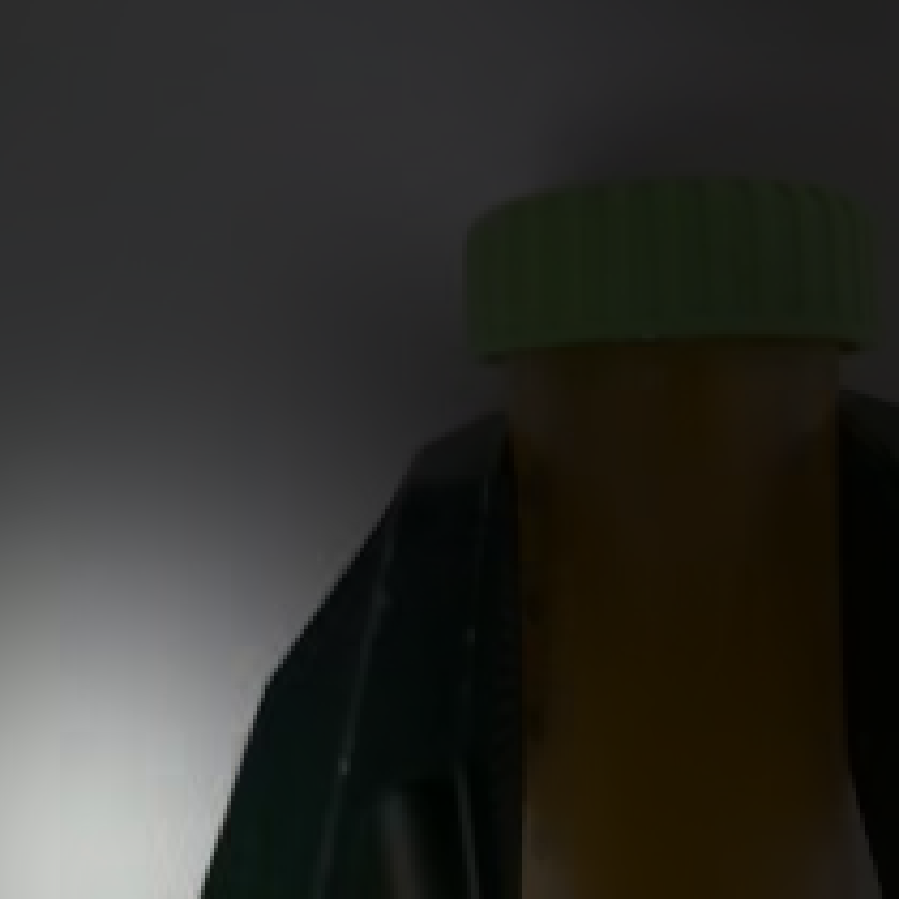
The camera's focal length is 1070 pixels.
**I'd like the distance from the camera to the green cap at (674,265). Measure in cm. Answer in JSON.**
{"value_cm": 7.6}

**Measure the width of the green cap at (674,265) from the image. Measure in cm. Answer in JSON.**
{"value_cm": 1.2}

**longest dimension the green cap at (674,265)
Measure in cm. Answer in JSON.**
{"value_cm": 3.3}

